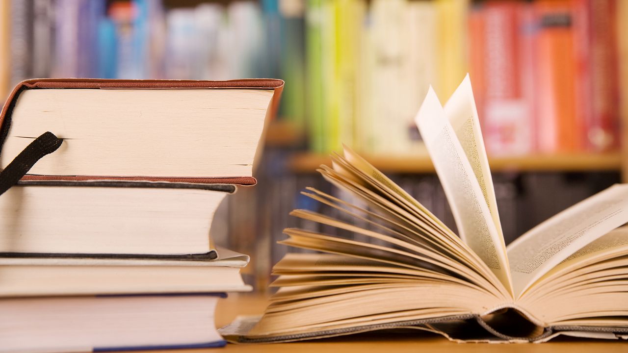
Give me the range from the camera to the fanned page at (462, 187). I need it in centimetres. Its depth is about 41.5 centimeters.
